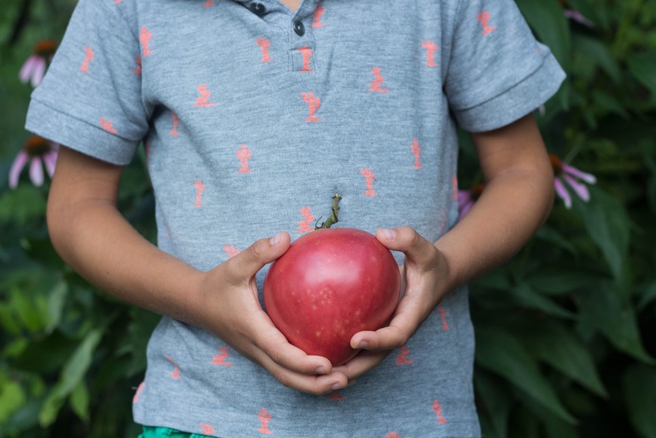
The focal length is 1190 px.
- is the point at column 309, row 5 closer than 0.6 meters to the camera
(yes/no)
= no
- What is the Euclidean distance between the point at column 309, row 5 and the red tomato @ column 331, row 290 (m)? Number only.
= 0.268
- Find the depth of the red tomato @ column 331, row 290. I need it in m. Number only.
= 0.928
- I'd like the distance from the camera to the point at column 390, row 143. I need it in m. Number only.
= 1.050
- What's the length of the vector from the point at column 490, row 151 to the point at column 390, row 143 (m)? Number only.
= 0.152
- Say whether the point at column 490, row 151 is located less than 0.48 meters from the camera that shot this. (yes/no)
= no
